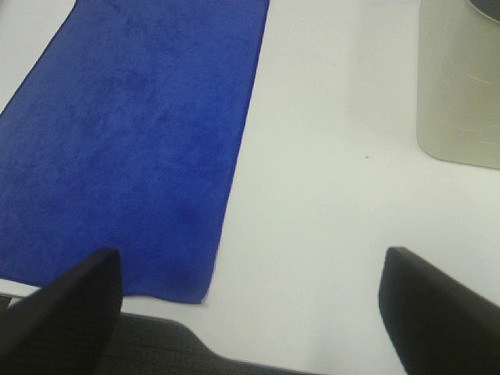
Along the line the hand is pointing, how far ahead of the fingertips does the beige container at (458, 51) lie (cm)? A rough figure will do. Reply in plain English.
In the gripper's forward direction, the gap from the tips to the beige container at (458, 51) measures 26 cm.
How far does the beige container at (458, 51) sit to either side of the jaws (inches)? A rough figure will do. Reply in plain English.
To line the gripper up with the beige container at (458, 51), it needs to move 8 in right.
